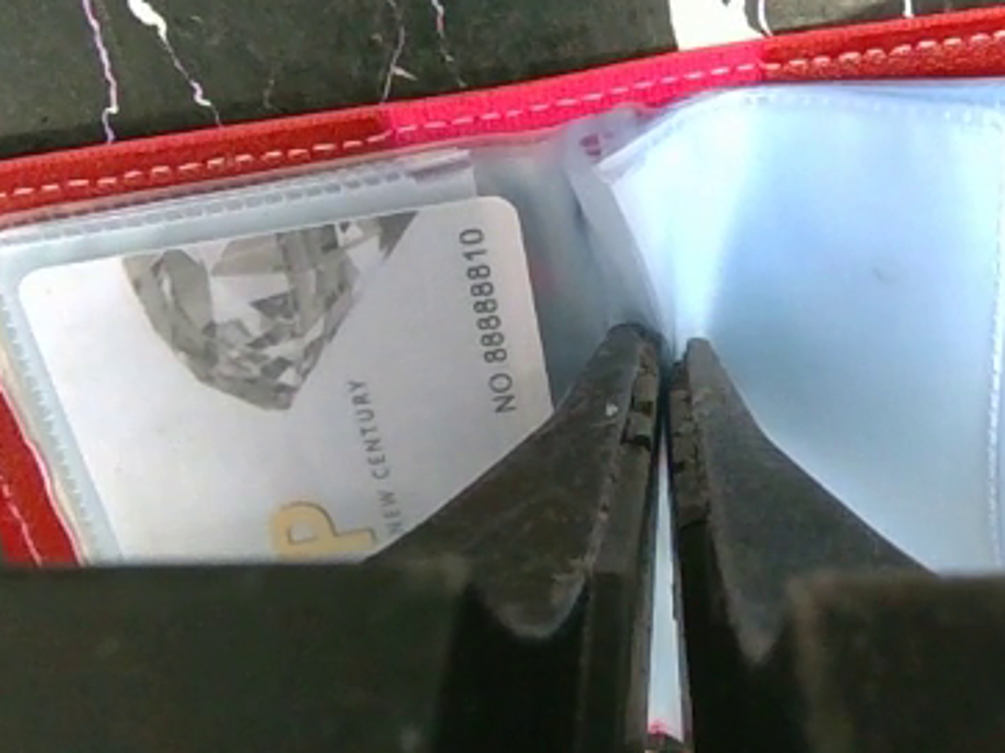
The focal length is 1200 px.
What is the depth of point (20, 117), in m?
0.132
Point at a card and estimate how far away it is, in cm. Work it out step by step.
Location: (289, 372)
Endpoints: (40, 434), (541, 358)
Apparent size = √((541 − 40)² + (434 − 358)²) = 507 px
Real size ≈ 5.9 cm
Depth = focal length × real size ÷ apparent size = 1200 × 5.9 ÷ 507 = 14.0 cm
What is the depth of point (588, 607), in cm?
7.0
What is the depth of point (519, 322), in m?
0.139
